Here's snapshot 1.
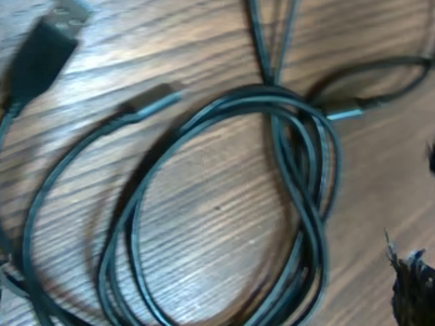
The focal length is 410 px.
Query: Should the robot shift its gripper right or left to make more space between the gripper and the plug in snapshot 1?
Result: right
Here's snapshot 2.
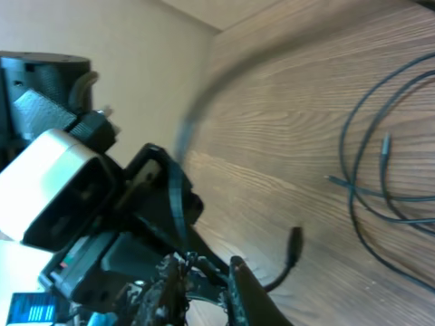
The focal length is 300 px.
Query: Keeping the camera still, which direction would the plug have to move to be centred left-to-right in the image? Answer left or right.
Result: left
